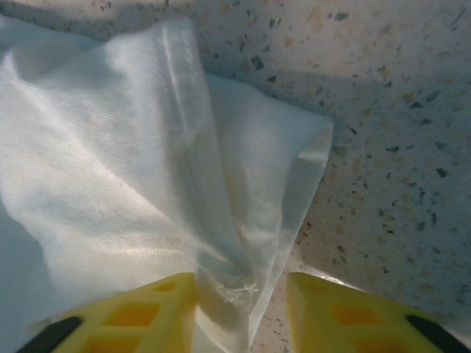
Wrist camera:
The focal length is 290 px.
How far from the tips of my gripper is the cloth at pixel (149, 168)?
around 1.9 inches
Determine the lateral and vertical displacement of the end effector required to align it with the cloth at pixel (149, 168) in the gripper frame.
left by 1.1 inches, then up by 1.5 inches
